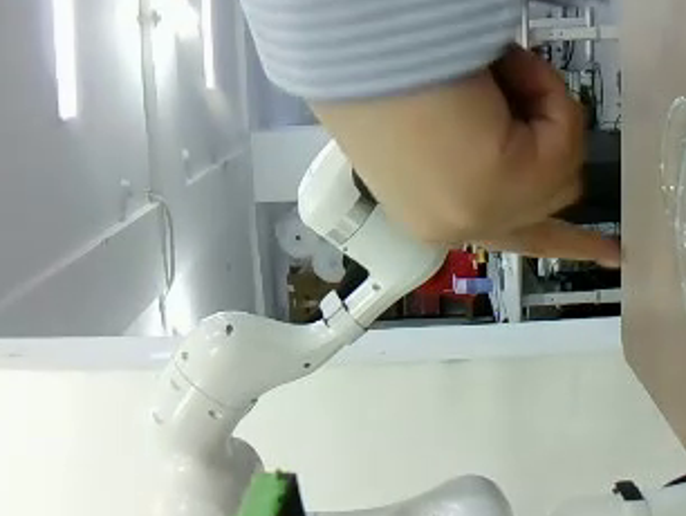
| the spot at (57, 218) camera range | 2.73 m |
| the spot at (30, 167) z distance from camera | 2.55 m |
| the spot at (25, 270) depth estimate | 2.49 m |
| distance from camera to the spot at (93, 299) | 2.97 m |
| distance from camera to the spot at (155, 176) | 3.65 m |
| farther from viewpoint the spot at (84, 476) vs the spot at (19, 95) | the spot at (19, 95) |
